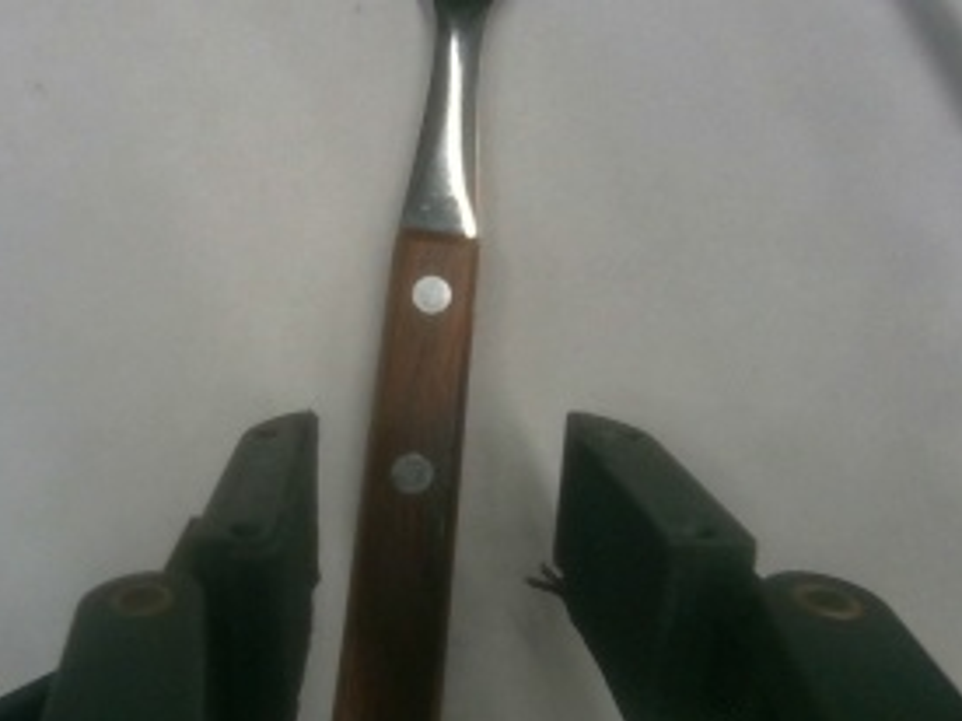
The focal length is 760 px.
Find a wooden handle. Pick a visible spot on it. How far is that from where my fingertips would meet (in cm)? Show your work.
Where the fingertips would meet: pixel (433, 465), depth ≈ 11.2 cm
Wooden handle: pixel (386, 708), depth ≈ 10.8 cm
Ahead = object depth - fingertip depth = 10.8 - 11.2 = -0.4 cm
Right of the fingertips ≈ -0.7 cm
Down from the fingertips ≈ 3.5 cm
Straight-line distance = sqrt(ahead^2 + right^2 + down^2) = sqrt((-0.4)^2 + (-0.7)^2 + 3.5^2) = 3.6 cm
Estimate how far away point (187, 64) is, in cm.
13.0
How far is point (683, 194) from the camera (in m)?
0.12
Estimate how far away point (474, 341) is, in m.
0.12
